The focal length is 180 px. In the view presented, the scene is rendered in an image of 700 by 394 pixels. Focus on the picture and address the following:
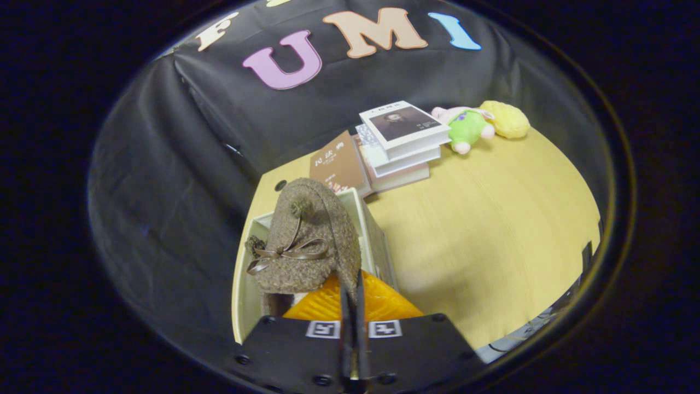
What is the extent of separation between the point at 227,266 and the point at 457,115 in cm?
101.3

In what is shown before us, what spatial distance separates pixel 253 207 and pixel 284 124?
441 mm

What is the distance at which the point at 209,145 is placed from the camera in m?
0.574

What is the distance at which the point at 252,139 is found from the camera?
0.722 m

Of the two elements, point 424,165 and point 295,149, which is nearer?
point 424,165

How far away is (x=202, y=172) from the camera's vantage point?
0.557 meters

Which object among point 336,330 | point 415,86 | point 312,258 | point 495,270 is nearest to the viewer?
point 336,330

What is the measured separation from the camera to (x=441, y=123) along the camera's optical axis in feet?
1.139

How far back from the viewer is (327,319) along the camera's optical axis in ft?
0.248

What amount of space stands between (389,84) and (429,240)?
0.692 m

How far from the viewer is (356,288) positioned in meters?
0.108

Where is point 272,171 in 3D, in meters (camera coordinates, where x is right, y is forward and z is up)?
(-0.345, 0.698, 0.158)

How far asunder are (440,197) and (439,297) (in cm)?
23.8

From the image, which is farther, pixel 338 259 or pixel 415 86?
pixel 415 86

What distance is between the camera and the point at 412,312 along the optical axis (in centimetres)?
7.8

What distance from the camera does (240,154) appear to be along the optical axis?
0.767 metres

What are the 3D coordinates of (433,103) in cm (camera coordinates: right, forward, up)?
(35.5, 62.0, 50.9)

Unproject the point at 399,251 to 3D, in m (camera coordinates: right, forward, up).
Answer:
(0.087, 0.322, -0.104)

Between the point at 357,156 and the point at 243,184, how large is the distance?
664 mm

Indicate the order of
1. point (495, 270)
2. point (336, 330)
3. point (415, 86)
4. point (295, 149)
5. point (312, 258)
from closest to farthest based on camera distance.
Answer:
1. point (336, 330)
2. point (312, 258)
3. point (495, 270)
4. point (415, 86)
5. point (295, 149)

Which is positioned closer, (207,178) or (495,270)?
(495,270)

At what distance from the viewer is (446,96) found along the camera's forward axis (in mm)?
578

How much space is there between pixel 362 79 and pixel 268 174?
1.987 feet
